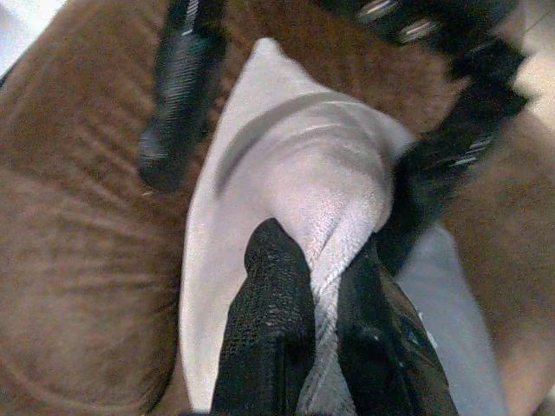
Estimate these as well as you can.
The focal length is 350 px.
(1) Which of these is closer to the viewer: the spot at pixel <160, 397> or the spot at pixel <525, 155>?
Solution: spot at pixel <525, 155>
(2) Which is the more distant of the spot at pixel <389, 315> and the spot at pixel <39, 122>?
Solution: spot at pixel <39, 122>
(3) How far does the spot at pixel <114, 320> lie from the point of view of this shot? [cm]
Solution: 53.3
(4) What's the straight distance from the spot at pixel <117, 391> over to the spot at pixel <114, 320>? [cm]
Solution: 9.9
